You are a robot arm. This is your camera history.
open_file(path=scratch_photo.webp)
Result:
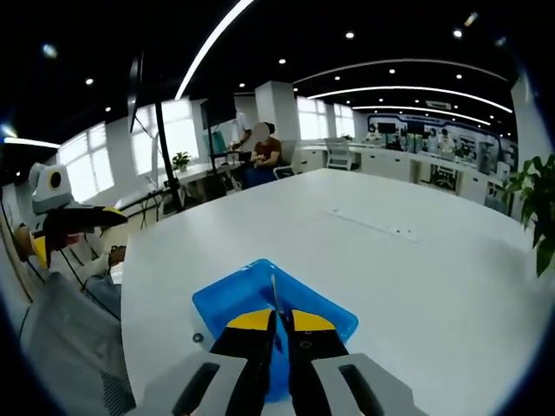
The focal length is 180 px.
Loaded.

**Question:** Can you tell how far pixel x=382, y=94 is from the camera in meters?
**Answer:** roughly 3.80 m

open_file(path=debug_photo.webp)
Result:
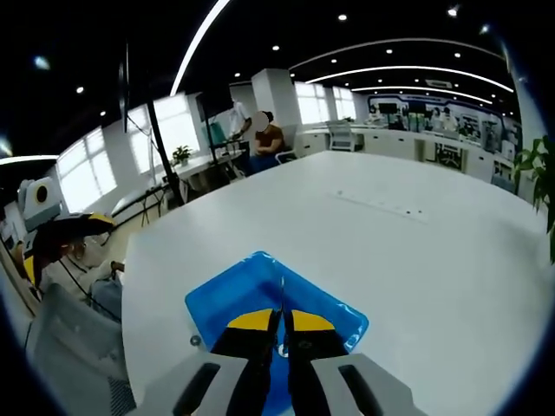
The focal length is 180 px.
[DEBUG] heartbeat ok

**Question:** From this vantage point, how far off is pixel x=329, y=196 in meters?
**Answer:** roughly 0.48 m

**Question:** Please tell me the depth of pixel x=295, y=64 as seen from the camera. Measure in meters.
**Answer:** roughly 3.06 m

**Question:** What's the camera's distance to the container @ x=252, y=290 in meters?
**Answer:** roughly 0.24 m

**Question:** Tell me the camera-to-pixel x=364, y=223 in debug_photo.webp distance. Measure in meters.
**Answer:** roughly 0.34 m

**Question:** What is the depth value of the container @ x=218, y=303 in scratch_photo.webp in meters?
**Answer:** roughly 0.23 m

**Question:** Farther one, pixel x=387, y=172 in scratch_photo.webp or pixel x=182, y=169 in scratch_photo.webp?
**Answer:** pixel x=182, y=169 in scratch_photo.webp

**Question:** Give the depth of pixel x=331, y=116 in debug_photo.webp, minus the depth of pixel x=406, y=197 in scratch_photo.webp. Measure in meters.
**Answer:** 4.67 m

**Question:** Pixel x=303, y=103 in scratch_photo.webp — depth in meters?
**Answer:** roughly 4.65 m

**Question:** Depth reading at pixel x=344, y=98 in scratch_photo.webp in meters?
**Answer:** roughly 4.76 m

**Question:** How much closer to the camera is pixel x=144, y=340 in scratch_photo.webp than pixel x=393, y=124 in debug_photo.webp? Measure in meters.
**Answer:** 3.65 m

